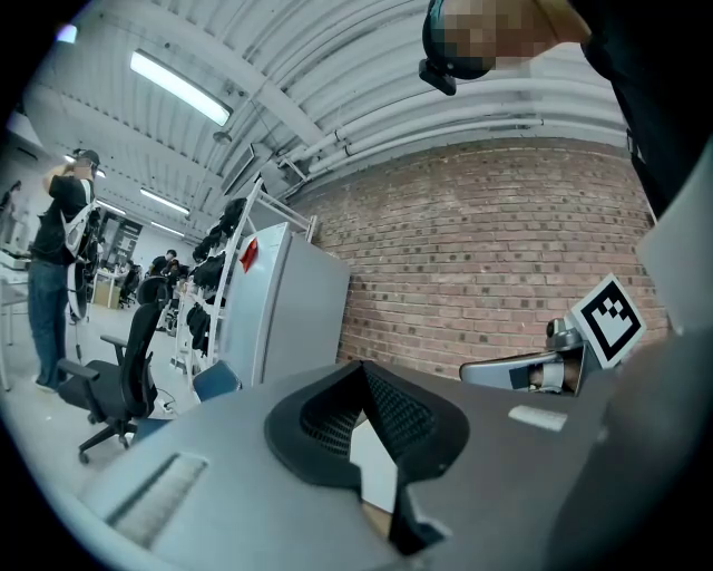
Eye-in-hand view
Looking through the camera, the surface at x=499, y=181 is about 0.754 meters away.
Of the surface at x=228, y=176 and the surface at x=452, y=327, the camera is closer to the surface at x=452, y=327.
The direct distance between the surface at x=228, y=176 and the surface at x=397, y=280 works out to 2.544 meters.
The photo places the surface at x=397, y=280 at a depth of 0.971 meters.
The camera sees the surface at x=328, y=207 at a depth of 1.518 meters.
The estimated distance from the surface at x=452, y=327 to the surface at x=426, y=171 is 1.065 meters.
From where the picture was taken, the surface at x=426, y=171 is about 1.049 meters away.
